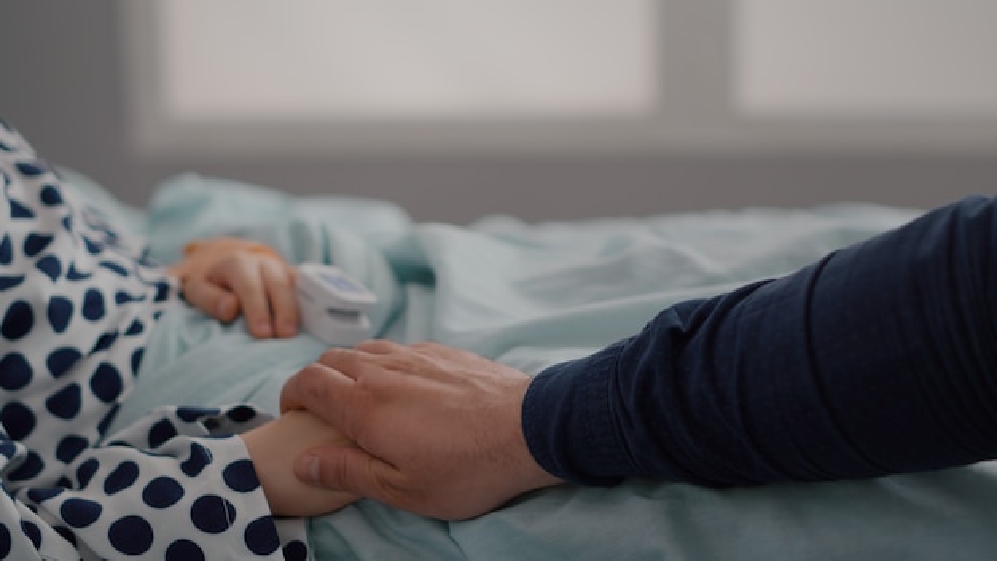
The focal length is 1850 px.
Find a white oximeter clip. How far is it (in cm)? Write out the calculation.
Pixel: (333, 305)
Opposite edges: (301, 263), (363, 340)
Size in pixels = √((363 − 301)² + (340 − 263)²) = 99 px
Physical size ≈ 4.8 cm
Distance = focal length × physical size ÷ size in pixels = 1850 × 4.8 ÷ 99 = 89.7 cm
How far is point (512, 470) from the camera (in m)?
0.77
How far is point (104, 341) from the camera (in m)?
0.86
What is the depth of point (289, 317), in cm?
91.5
